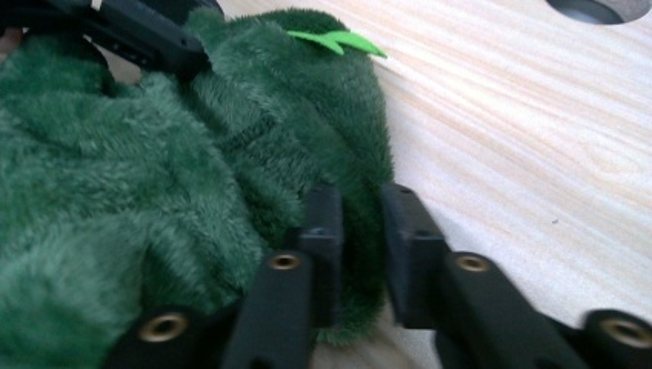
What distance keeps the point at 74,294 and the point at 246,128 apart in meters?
0.052

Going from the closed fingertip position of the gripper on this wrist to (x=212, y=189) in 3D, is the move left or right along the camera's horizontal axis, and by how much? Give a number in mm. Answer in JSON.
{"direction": "left", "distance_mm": 36}

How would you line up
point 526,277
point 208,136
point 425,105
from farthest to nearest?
1. point 425,105
2. point 526,277
3. point 208,136

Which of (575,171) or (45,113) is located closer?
(45,113)

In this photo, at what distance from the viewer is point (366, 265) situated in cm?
8.6

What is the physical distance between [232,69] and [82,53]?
0.072 m

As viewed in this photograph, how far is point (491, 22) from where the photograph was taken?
164 mm

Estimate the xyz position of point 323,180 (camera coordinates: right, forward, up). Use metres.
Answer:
(0.000, 0.086, 0.001)

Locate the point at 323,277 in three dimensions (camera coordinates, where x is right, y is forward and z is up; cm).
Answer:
(0.0, 7.1, -2.0)

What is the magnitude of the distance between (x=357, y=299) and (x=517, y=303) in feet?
0.131

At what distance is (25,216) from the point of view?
0.075 meters

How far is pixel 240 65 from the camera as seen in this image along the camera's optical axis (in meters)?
0.085

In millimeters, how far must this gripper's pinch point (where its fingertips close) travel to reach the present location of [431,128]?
54

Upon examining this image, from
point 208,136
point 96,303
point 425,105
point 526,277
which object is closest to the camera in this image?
point 96,303

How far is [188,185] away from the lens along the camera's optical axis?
0.081 m

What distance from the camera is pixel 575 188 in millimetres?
122

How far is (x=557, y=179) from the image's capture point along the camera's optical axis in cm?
12.4

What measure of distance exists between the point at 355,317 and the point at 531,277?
0.211 feet

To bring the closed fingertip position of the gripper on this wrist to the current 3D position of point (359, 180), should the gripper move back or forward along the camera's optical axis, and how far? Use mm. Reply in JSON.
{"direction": "back", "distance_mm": 26}

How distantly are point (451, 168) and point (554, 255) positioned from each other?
4.5 centimetres

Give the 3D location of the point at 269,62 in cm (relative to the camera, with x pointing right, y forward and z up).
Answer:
(-1.4, 8.7, 3.2)

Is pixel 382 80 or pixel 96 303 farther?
pixel 382 80

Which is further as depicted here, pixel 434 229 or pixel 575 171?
pixel 575 171

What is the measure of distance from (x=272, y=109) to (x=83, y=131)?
0.055m

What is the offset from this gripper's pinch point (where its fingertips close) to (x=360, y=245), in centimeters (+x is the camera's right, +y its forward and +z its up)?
(0.0, -2.7, -0.9)

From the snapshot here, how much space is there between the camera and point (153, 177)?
84 millimetres

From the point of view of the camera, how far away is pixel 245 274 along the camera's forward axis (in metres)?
0.080
